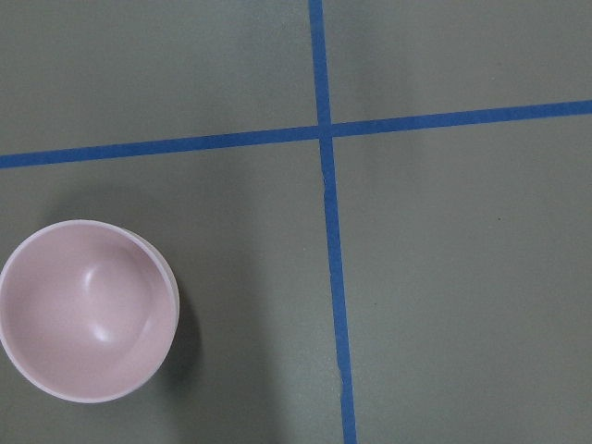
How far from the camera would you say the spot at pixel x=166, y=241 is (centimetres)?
33.6 centimetres.
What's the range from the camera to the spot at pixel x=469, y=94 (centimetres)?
32.3 centimetres.
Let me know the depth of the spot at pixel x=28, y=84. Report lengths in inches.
13.0 inches.
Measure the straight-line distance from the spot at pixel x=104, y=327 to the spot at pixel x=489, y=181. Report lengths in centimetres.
31.7 centimetres.
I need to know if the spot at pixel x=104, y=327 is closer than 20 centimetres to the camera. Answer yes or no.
No.
